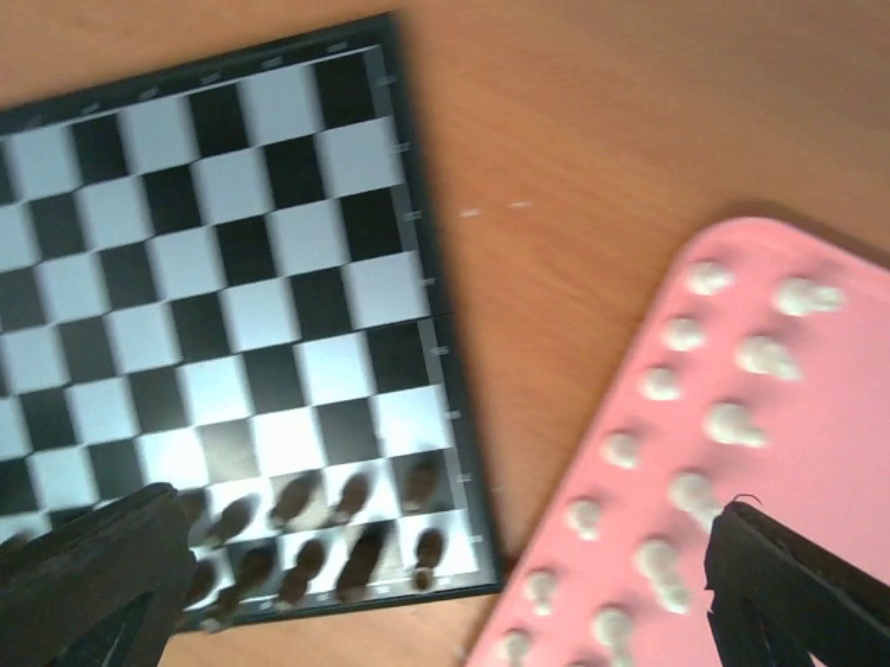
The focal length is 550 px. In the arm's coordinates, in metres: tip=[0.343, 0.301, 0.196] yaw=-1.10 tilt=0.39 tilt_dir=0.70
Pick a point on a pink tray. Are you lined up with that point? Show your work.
Pink tray: pixel (816, 478)
Spot straight below the gripper: (487, 373)
Offset right in the picture ≈ 0.162 m
Offset up in the picture ≈ -0.049 m
Picture right, in the arm's axes = (cos(yaw), sin(yaw)) = (cos(-1.10), sin(-1.10)) = (0.454, -0.891)
Picture up, in the arm's axes = (-sin(yaw), cos(yaw)) = (0.891, 0.454)
Move = offset right × picture right + offset up × picture up = 0.162 × (0.454, -0.891) + (-0.049) × (0.891, 0.454) = (0.030, -0.167) m
Target = tip + move = (0.343, 0.301) + (0.030, -0.167) = (0.373, 0.134) m
Length of the move = √(0.030² + (-0.167)²) = 0.170 m
Lined up (within 0.02 m)? 0.170 ≥ 0.02, so no
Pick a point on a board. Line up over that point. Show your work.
Board: pixel (227, 318)
Spot straight below the gripper: (487, 373)
Offset right in the picture ≈ -0.127 m
Offset up in the picture ≈ 0.028 m
Picture right, in the arm's axes = (cos(yaw), sin(yaw)) = (cos(-1.10), sin(-1.10)) = (0.454, -0.891)
Picture up, in the arm's axes = (-sin(yaw), cos(yaw)) = (0.891, 0.454)
Move = offset right × picture right + offset up × picture up = -0.127 × (0.454, -0.891) + 0.028 × (0.891, 0.454) = (-0.033, 0.126) m
Target = tip + move = (0.343, 0.301) + (-0.033, 0.126) = (0.310, 0.427) m
Length of the move = √((-0.033)² + 0.126²) = 0.130 m
Lined up before moving (within 0.02 m)? 0.130 ≥ 0.02, so no
